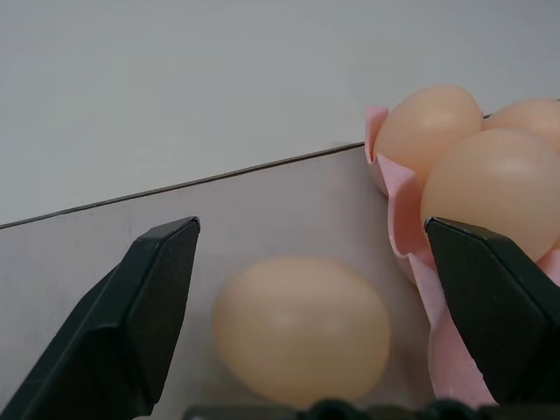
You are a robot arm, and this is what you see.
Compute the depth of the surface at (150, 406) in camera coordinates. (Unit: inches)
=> Estimated at 2.7 inches.
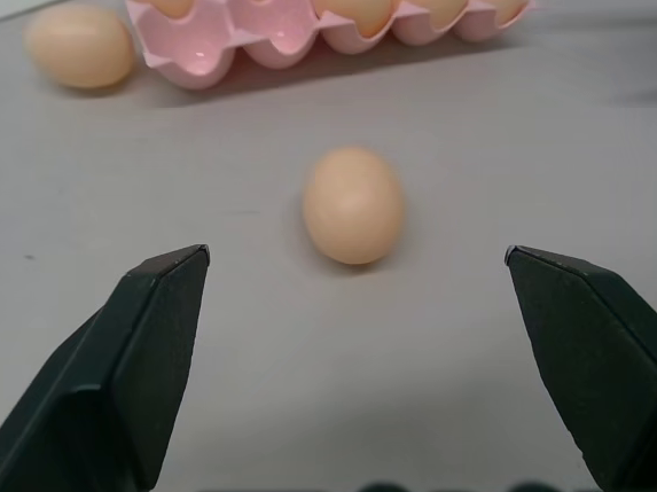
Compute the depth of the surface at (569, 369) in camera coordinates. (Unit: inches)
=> Estimated at 3.2 inches.
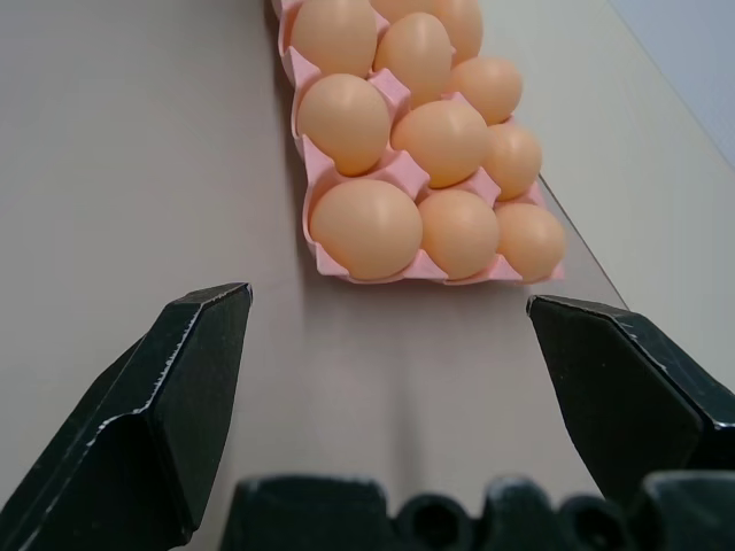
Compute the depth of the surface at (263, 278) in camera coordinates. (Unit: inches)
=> Estimated at 7.0 inches.
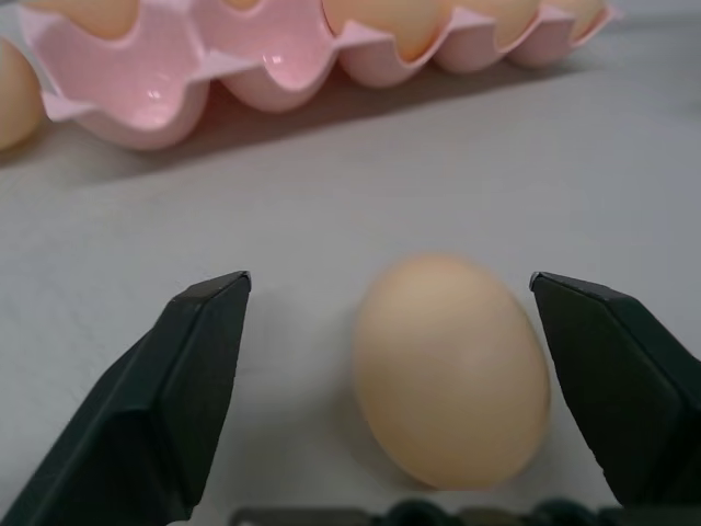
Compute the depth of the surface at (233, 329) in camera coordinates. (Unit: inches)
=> Estimated at 3.5 inches.
